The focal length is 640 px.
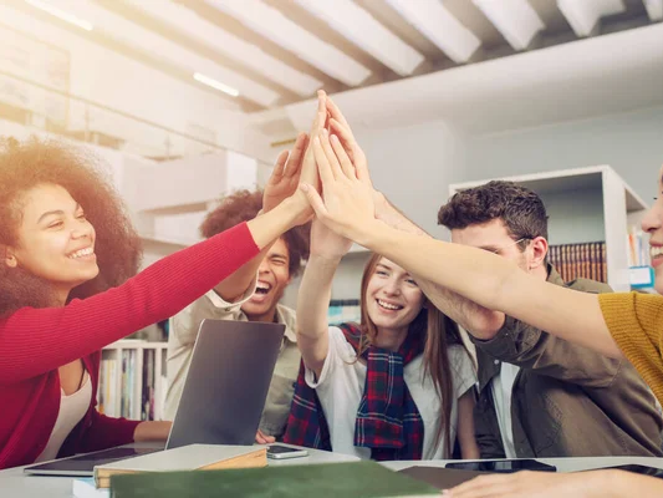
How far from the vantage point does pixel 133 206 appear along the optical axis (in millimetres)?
4652

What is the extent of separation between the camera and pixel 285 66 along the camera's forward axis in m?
4.98

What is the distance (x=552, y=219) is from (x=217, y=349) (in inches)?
94.0

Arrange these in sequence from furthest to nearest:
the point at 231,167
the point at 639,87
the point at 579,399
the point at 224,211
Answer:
the point at 231,167, the point at 639,87, the point at 224,211, the point at 579,399

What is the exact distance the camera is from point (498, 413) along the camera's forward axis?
154cm

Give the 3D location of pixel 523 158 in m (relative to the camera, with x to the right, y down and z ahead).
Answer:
(1.37, -0.65, 4.57)

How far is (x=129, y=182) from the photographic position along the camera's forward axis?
15.3 ft

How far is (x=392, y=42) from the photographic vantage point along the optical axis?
454 centimetres

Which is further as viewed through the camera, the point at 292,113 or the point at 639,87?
the point at 292,113

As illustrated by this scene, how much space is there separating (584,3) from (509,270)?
330 cm

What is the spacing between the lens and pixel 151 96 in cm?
547

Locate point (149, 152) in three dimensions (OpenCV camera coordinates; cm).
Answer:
(-145, -77, 518)

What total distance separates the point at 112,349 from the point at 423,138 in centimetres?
263

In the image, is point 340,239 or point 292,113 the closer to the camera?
point 340,239

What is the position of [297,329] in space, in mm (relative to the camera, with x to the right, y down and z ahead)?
(-77, 185, 1484)

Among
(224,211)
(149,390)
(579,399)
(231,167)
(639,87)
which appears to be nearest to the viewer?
(579,399)

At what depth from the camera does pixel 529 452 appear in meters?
1.42

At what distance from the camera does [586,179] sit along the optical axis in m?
2.88

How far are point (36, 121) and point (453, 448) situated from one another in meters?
3.46

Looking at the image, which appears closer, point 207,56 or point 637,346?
point 637,346

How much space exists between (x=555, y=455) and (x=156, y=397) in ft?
7.43

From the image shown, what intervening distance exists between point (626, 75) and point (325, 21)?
1876 millimetres

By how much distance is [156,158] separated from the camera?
505 cm
